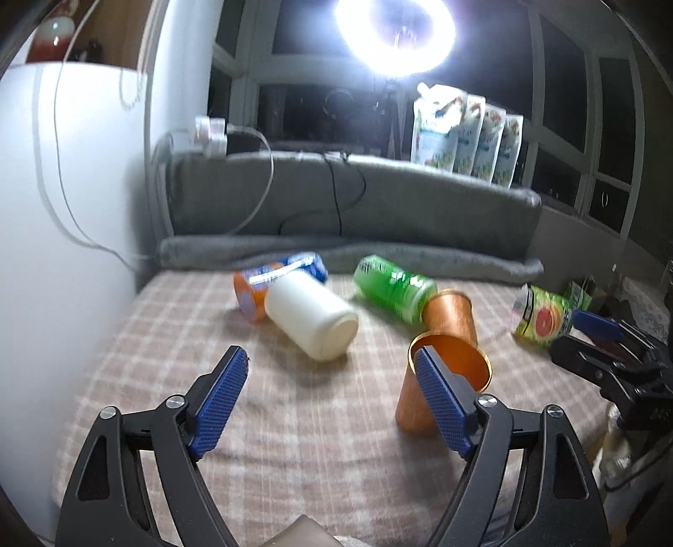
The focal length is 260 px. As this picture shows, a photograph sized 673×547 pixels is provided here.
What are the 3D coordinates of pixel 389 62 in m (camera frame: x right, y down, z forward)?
(0.117, -0.446, 0.382)

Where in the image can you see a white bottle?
[313, 320]

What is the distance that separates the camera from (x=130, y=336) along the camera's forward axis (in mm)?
260

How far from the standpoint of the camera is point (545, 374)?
10.02 inches

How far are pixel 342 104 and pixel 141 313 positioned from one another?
44.83 inches

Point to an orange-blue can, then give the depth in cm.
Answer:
(251, 289), 29.3 cm

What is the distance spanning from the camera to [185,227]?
0.438m

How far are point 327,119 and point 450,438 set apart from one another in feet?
4.085

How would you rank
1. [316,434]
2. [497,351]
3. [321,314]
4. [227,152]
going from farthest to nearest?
[227,152]
[497,351]
[321,314]
[316,434]

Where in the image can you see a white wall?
[63, 211]

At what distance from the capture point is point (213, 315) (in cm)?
32.4

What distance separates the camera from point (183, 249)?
0.400m

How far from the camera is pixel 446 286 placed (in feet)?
1.487

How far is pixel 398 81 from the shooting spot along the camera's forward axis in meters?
0.429

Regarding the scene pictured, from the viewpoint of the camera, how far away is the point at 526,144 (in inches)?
41.43

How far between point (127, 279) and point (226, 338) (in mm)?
261

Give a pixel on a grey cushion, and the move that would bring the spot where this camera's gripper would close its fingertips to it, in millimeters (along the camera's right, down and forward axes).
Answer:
(349, 198), offset (31, -178, 307)

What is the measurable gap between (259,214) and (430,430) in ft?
1.371

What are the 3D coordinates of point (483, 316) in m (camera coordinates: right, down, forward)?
(0.251, 0.060, 0.376)

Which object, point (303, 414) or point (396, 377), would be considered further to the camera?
point (396, 377)

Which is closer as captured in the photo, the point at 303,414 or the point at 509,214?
the point at 303,414
